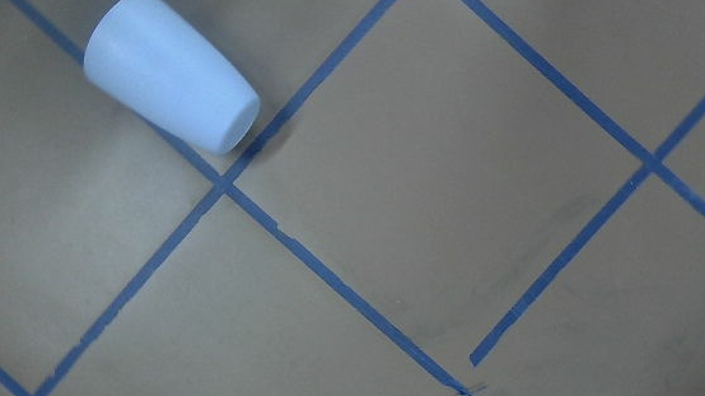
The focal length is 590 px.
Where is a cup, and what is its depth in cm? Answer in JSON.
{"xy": [149, 59], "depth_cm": 40.1}
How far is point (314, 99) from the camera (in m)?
0.47
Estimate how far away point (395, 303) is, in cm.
47.5
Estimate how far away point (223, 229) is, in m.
0.47
